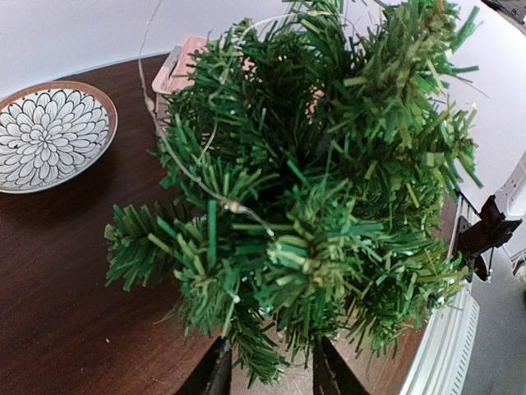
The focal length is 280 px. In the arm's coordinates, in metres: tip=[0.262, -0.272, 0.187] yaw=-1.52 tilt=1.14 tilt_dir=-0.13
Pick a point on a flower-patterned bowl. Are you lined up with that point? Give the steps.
Flower-patterned bowl: at (50, 137)
Spot straight below the gripper: (242, 361)
Gap right in the image ~ -0.255 m
Gap up in the image ~ 0.224 m
Image right, in the arm's axes = (cos(yaw), sin(yaw)) = (cos(-1.52), sin(-1.52)) = (0.051, -0.999)
Image up, in the arm's axes = (-sin(yaw), cos(yaw)) = (0.999, 0.051)
Move = gap right * image right + gap up * image up = -0.255 * (0.051, -0.999) + 0.224 * (0.999, 0.051) = (0.211, 0.266) m
New position = tip + move = (0.262, -0.272) + (0.211, 0.266) = (0.473, -0.006) m
Distance to move = sqrt(0.211**2 + 0.266**2) = 0.340 m
Lined up (within 0.02 m)? 0.340 >= 0.02, so no
